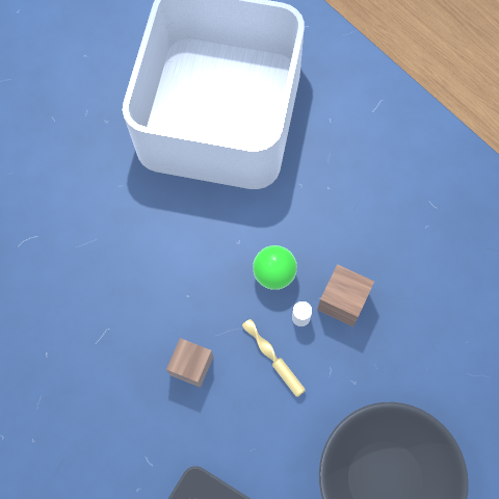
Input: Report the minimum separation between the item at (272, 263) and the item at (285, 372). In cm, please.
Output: Approximately 2.8 cm.
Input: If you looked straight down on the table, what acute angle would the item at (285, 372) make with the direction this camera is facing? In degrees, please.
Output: Approximately 34 deg.
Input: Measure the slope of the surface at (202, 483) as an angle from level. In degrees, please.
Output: Approximately 0 deg.
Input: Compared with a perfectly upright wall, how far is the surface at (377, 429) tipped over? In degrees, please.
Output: Approximately 47 deg.
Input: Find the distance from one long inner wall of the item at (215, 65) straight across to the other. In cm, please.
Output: Approximately 12.0 cm.
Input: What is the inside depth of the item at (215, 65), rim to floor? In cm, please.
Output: Approximately 6.7 cm.
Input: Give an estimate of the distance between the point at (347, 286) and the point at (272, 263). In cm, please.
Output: Approximately 6.2 cm.
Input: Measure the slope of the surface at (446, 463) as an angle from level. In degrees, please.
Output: Approximately 55 deg.
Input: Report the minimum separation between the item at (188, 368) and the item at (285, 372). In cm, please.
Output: Approximately 3.3 cm.
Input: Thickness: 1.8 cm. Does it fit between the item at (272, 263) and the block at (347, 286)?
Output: Yes.
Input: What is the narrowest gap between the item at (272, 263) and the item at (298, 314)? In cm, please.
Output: Approximately 1.8 cm.
